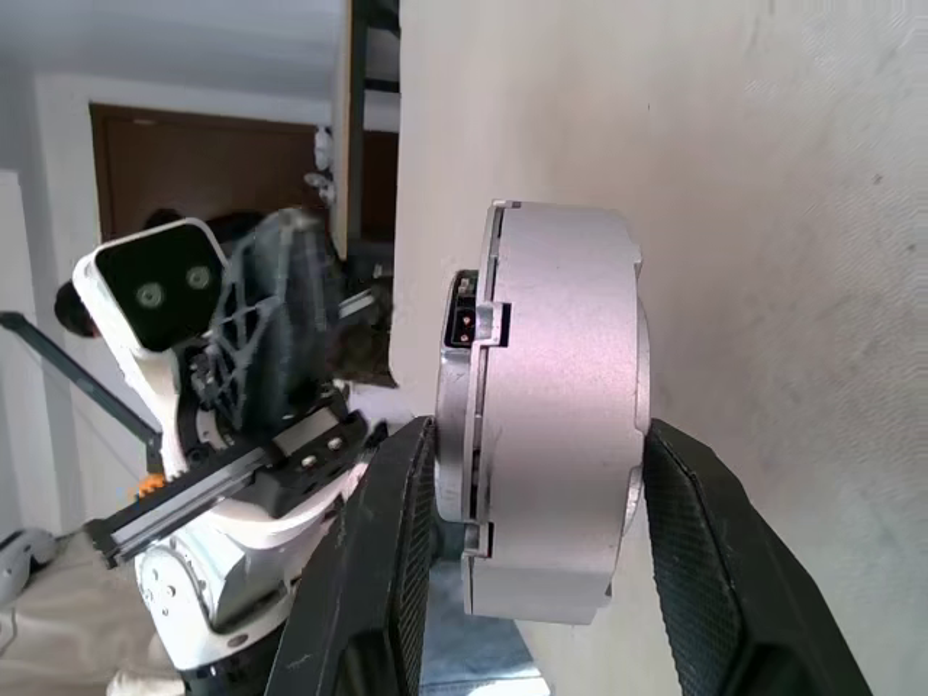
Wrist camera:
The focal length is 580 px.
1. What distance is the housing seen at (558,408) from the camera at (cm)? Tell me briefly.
8.5cm from the camera.
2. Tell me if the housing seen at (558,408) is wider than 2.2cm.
yes
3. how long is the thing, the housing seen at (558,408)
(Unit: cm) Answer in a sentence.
It's about 7.6cm long.
